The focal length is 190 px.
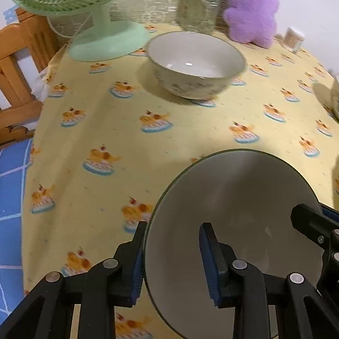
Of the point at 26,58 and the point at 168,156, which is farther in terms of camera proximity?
the point at 26,58

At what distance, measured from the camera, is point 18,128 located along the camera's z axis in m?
0.57

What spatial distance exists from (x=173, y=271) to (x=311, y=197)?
0.350 feet

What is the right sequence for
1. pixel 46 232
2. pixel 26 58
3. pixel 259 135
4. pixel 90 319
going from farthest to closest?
pixel 26 58, pixel 259 135, pixel 46 232, pixel 90 319

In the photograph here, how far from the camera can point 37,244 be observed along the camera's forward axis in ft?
0.52

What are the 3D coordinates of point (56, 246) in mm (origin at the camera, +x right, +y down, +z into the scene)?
(-115, 76, 162)

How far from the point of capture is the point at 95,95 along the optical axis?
254 millimetres

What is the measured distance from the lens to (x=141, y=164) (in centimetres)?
21.0

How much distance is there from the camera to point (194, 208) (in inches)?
4.78

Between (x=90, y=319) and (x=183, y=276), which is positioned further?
(x=183, y=276)

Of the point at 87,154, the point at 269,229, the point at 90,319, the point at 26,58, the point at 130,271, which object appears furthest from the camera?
the point at 26,58

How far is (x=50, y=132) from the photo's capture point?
8.70 inches

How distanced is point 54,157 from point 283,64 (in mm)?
484

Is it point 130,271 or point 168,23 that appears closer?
point 130,271

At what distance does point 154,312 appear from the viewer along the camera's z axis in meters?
0.14

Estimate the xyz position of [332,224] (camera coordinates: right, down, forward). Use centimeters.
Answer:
(9.6, 3.1, 8.1)

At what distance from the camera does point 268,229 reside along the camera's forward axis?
5.10 inches

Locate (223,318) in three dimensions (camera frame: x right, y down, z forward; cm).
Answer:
(3.4, 9.6, 9.5)

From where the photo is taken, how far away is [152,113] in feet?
0.80

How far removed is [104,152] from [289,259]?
21.1cm

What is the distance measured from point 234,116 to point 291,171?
0.15 meters

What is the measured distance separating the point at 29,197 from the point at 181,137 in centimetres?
19.4
